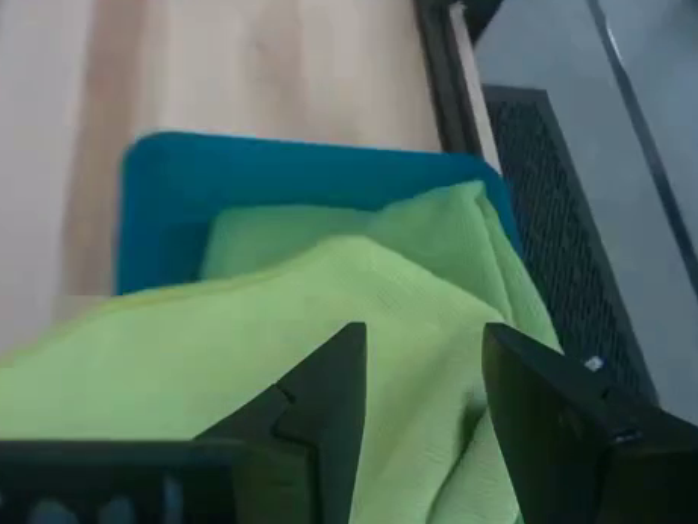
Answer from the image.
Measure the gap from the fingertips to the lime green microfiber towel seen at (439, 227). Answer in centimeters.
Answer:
14.8cm
